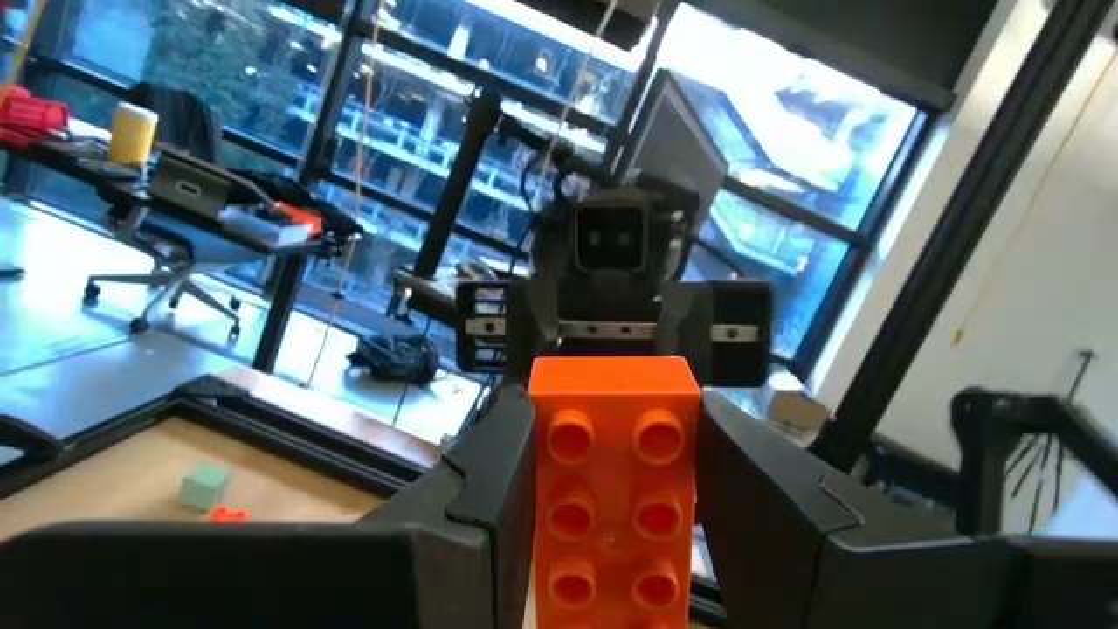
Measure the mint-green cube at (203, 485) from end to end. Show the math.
Real size ≈ 4.1 cm
Edge pixels: (195, 507), (211, 465)
Size in the image = √((211 − 195)² + (507 − 465)²) = 45 px
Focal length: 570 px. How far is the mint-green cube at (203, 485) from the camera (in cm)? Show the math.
Depth = focal length × real size / size in the image = 570 × 4.1 / 45 = 51.9 cm
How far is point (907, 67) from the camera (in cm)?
318.1
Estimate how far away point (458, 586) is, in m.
0.05
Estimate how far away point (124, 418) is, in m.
0.61
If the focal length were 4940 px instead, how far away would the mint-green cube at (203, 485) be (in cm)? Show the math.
Depth = focal length × real size / size in the image = 4940 × 4.1 / 45 = 450.1 cm
